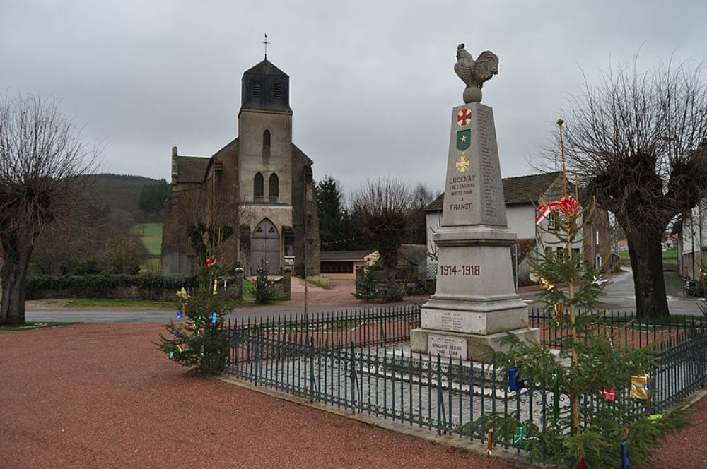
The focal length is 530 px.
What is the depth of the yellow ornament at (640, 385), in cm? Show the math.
Edge pixels: (640, 375), (640, 400)
Real size ≈ 20.7 cm
Size in the image = 400 - 375 = 25 px
Depth = focal length × real size / size in the image = 530 × 20.7 / 25 = 438.8 cm
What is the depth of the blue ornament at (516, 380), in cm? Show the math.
Edge pixels: (514, 366), (517, 392)
Real size ≈ 23.5 cm
Size in the image = √((517 - 514)² + (392 - 366)²) = 26 px
Depth = focal length × real size / size in the image = 530 × 23.5 / 26 = 479.0 cm
